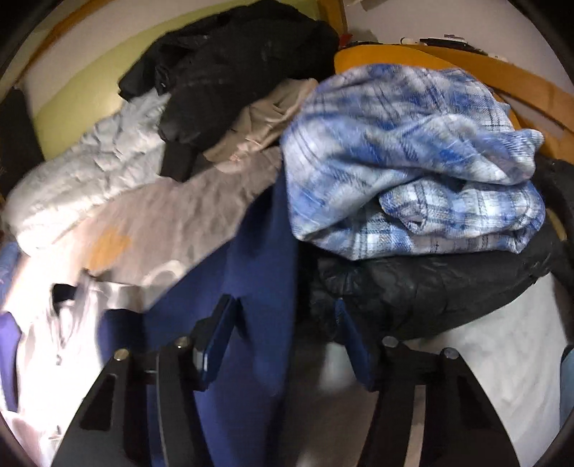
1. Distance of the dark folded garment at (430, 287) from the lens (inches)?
about 4.0 in
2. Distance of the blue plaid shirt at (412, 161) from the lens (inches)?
about 3.2 in
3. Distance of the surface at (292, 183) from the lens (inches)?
about 4.2 in
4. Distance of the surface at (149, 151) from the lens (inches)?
about 19.0 in
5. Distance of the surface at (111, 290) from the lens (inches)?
about 8.9 in
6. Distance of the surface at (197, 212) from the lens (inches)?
about 12.8 in
